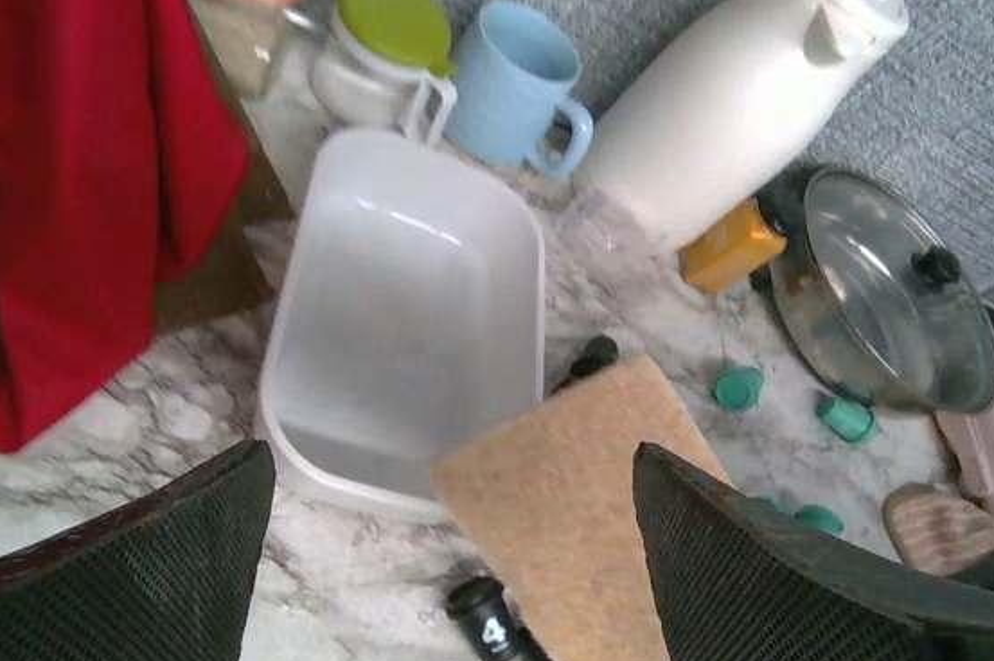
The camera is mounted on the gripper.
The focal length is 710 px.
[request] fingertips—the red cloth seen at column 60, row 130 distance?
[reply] 9.4 inches
